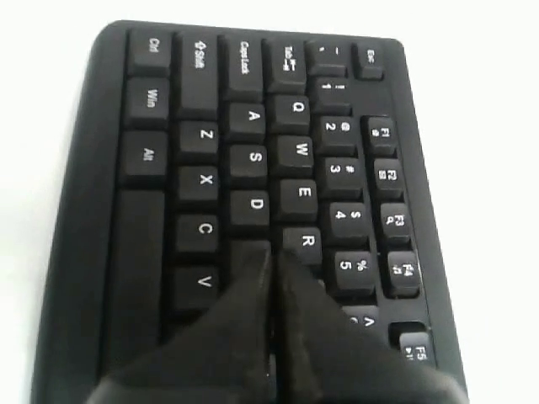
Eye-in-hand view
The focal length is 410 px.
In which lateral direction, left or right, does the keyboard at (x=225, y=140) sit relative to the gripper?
Left

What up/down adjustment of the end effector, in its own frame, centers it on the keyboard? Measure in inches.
Up: 1.3 in

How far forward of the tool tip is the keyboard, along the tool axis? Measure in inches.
2.3 in

